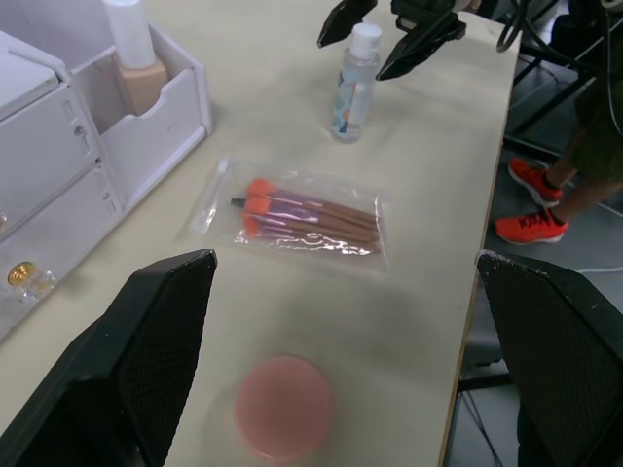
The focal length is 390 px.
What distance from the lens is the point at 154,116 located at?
27.4 centimetres

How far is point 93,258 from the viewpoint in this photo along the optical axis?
0.26 metres

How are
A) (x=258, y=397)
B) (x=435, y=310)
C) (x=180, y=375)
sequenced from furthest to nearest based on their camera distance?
(x=435, y=310) → (x=258, y=397) → (x=180, y=375)

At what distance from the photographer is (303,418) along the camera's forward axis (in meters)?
0.20

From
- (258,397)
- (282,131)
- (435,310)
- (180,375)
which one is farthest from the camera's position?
(282,131)

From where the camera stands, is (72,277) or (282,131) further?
(282,131)

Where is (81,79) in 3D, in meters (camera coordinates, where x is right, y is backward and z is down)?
(-0.148, -0.246, -0.097)

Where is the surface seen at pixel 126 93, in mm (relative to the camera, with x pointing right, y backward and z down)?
(-135, -278, -99)

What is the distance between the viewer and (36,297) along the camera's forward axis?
0.723ft

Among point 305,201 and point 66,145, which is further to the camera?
point 305,201

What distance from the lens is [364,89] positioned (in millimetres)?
323

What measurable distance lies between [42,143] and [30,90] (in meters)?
0.03

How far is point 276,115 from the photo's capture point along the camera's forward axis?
38.4cm

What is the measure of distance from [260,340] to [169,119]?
0.18 metres

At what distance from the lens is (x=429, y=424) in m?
0.21

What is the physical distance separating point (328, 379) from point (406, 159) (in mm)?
219

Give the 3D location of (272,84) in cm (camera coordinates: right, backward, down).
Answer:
(-4.2, -41.8, -15.9)

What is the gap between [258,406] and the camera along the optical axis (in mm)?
201

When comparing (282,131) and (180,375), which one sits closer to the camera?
(180,375)

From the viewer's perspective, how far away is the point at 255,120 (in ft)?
1.24

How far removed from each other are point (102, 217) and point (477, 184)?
11.96 inches

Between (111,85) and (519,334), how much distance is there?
294mm

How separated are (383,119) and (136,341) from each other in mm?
373
